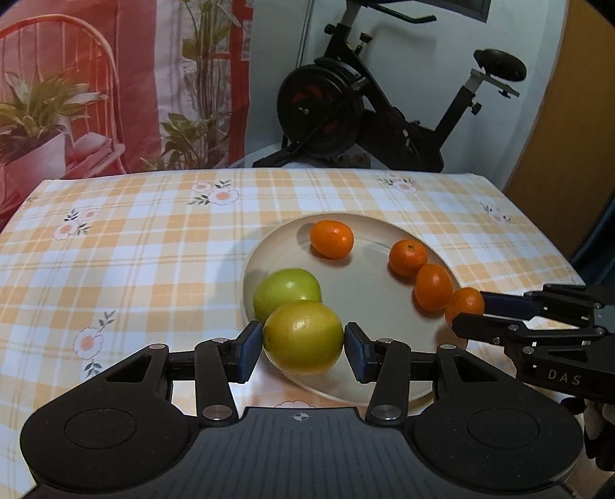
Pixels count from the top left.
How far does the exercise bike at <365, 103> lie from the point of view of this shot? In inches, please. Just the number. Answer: 43.8
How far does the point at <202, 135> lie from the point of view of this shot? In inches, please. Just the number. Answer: 29.5
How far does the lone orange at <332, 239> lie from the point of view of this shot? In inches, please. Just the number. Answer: 10.2
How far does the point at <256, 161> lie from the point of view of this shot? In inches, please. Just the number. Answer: 54.0
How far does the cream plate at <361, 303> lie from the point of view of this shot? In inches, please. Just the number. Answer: 9.6
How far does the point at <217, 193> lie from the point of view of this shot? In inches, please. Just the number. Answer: 13.5
